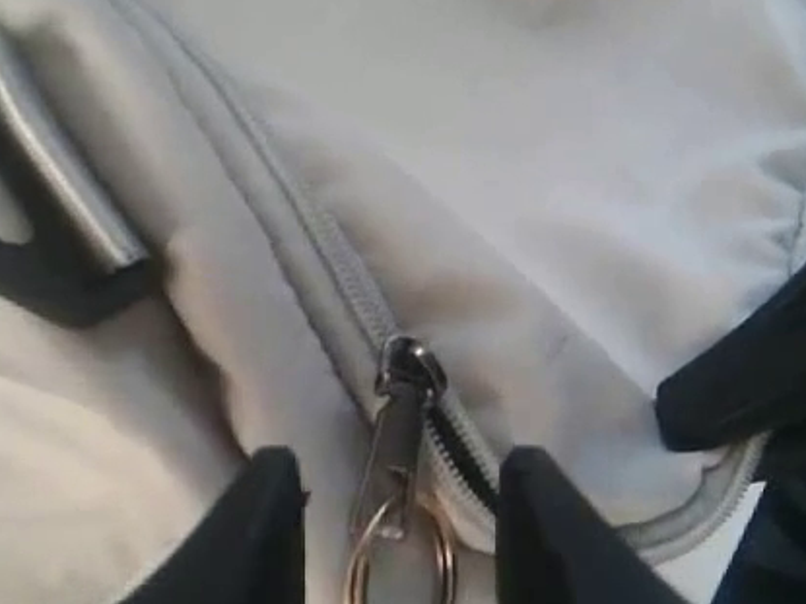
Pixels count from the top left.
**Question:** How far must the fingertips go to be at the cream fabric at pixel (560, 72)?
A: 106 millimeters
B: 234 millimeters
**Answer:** B: 234 millimeters

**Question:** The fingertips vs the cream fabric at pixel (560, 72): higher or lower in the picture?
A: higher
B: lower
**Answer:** B: lower

